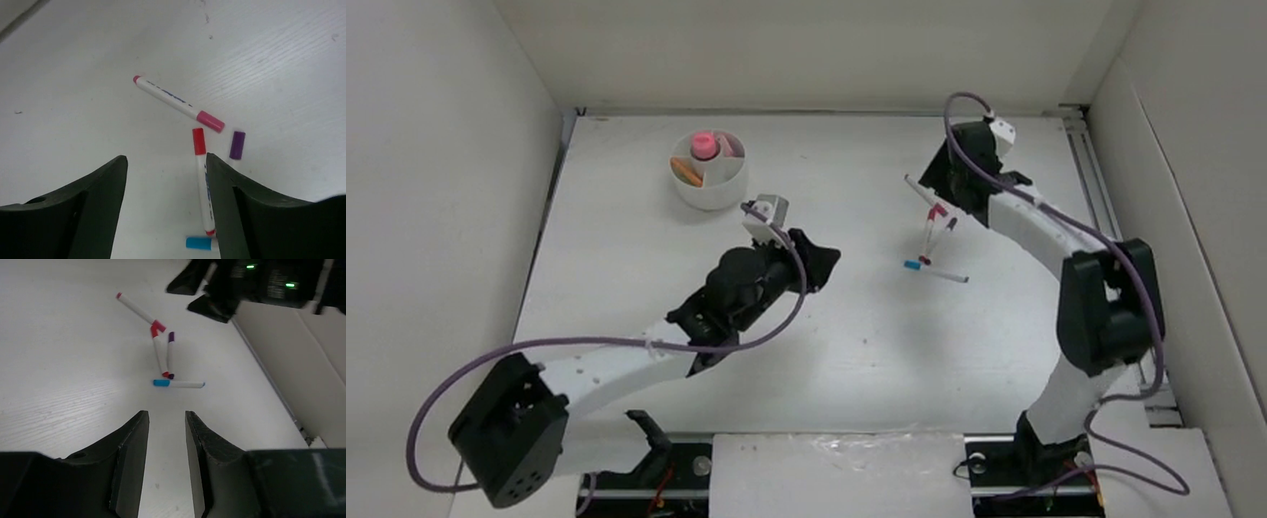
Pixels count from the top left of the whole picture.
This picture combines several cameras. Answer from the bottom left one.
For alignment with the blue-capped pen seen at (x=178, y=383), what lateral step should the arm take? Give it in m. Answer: right 0.015 m
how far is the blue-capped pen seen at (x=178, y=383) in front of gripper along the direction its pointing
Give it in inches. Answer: 7.9 in
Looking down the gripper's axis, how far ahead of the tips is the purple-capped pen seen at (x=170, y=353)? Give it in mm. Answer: 267 mm
